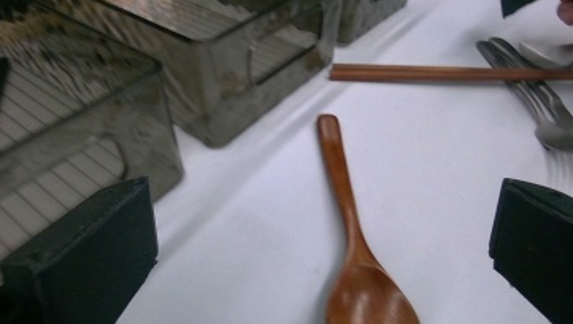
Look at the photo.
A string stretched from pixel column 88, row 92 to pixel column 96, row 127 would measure 4 in.
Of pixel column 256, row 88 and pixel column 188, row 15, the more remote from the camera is pixel column 188, row 15.
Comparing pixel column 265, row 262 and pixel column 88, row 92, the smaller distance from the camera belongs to pixel column 265, row 262.
